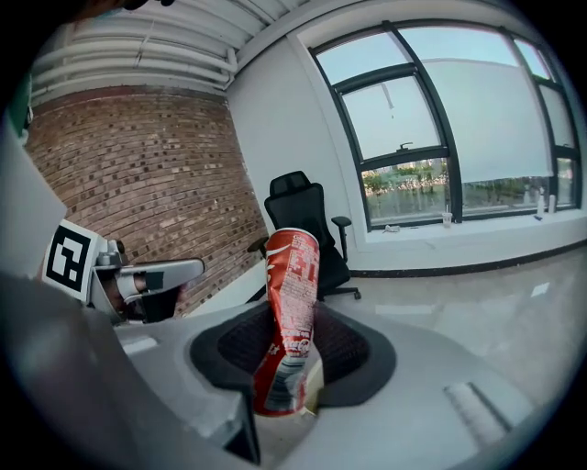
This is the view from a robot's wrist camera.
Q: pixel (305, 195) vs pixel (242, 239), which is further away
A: pixel (242, 239)
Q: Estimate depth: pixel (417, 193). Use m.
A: 1.028
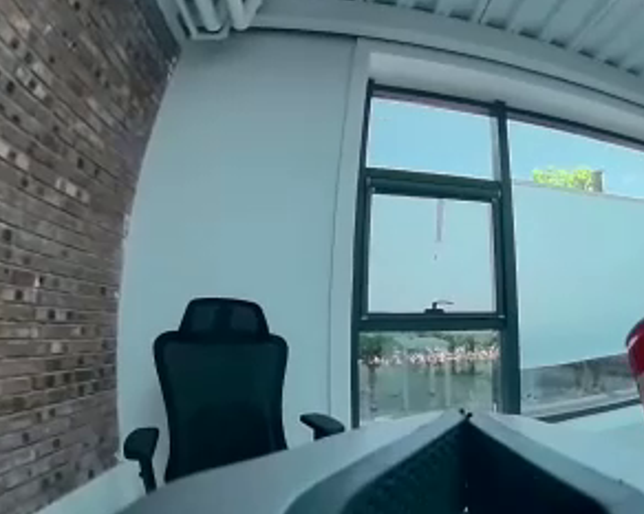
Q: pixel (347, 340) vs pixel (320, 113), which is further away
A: pixel (320, 113)
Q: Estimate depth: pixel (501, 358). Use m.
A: 1.699
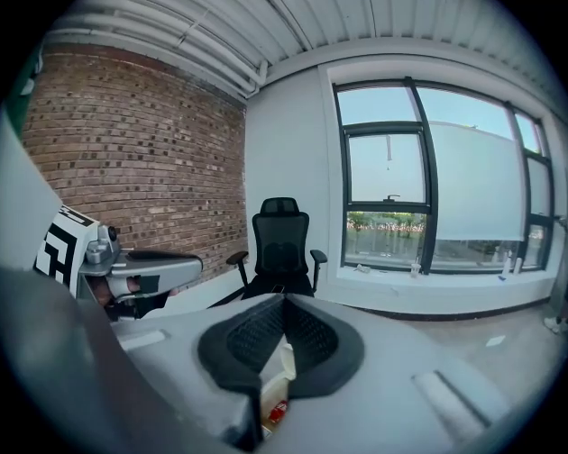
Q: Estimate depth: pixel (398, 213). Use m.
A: 1.125
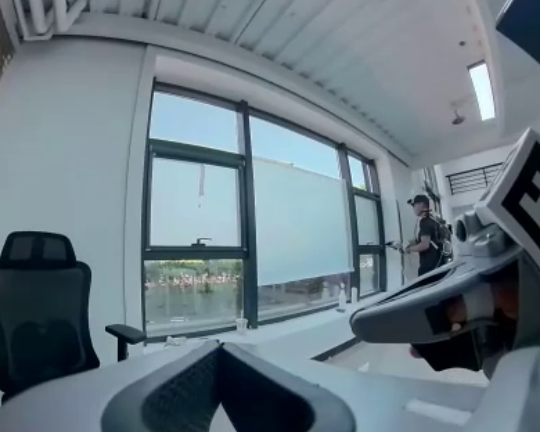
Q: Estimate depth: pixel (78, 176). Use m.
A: 0.865
